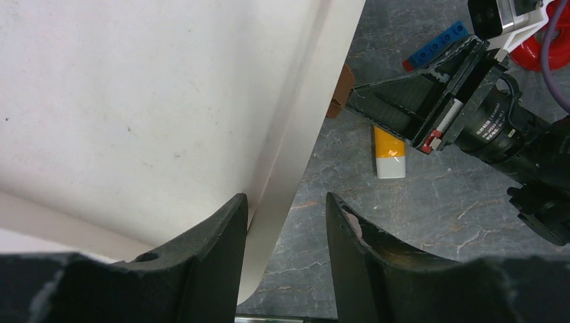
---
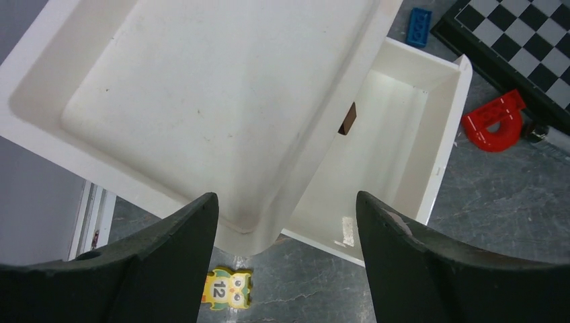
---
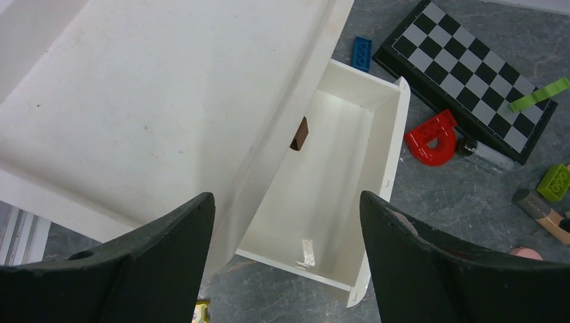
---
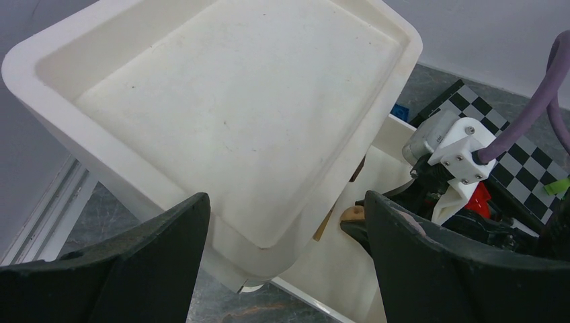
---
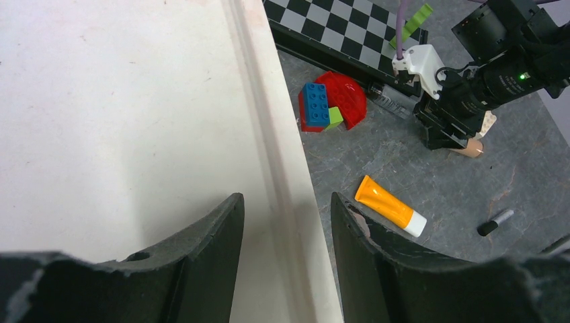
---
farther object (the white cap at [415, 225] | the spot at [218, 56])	The white cap at [415, 225].
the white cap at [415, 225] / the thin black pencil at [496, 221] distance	0.178 m.
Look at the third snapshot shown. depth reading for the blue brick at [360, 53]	0.523 m.
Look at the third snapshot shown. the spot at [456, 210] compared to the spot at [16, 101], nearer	The spot at [16, 101].
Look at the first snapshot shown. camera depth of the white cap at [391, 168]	0.362 m.
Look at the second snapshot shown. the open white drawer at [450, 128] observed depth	0.310 m.
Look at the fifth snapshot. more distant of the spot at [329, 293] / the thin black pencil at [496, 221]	The thin black pencil at [496, 221].
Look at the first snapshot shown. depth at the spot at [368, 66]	0.370 m.
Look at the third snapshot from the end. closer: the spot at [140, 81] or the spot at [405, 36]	The spot at [140, 81].
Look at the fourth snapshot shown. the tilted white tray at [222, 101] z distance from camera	0.212 m.
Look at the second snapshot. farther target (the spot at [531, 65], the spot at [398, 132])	The spot at [531, 65].
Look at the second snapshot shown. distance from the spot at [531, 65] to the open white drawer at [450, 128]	0.262 m.
